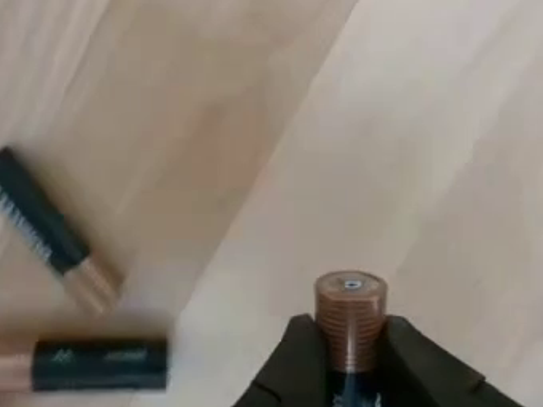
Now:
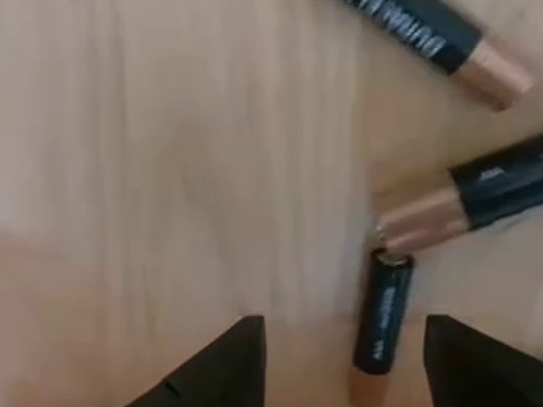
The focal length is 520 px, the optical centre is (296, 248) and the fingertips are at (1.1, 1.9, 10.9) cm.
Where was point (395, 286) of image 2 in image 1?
out of view
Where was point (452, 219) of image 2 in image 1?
[23, 379]
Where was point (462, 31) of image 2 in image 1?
[74, 244]
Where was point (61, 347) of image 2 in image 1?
out of view
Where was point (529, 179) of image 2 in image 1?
[91, 368]
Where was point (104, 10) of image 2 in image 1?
out of view
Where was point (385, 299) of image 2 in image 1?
out of view
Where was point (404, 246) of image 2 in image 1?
out of view
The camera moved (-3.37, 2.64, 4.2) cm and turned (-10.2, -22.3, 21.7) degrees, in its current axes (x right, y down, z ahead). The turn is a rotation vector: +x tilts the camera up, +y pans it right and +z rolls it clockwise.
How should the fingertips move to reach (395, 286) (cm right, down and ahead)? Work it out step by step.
Same point in image 1: out of view, so can't triangulate
Estimated depth ~ 11.4 cm
Right of the camera = (x - centre x) * depth / focal length = (395 - 296) * 11.4 / 520 = 2.2 cm
Down from the camera = (y - centre y) * depth / focal length = (286 - 248) * 11.4 / 520 = 0.8 cm
From the fingertips = (right, down, depth) - fingertips = (2.2, 0.8, 11.4) - (1.1, 1.9, 10.9) = (1.1, -1.1, 0.5) cm
Between the fingers? maybe
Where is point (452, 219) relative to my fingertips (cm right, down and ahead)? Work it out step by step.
Same point in image 1: (23, 379)
Lens distortion: small
Corrected for the turn = (23, 379) rotated by (10.2, 22.3, -21.7) degrees = (289, 321)
Parallax in x = 289 - 452 = -163 px
Pixels from centre = 289 - 296 = -7 px
Depth = (focal length * move right - pixels from centre * move ahead) / parallax = (520 * (-3.37) - (-7) * 4.2) / (-163) = (-1752.4 - (-29.4)) / (-163) = -1723 / (-163) = 10.6 cm
Right of the camera = (x - centre x) * depth / focal length = (452 - 296) * 10.6 / 520 = 3.2 cm
Down from the camera = (y - centre y) * depth / focal length = (219 - 248) * 10.6 / 520 = -0.6 cm
From the fingertips = (right, down, depth) - fingertips = (3.2, -0.6, 10.6) - (1.1, 1.9, 10.9) = (2.1, -2.5, -0.3) cm
Between the fingers? no
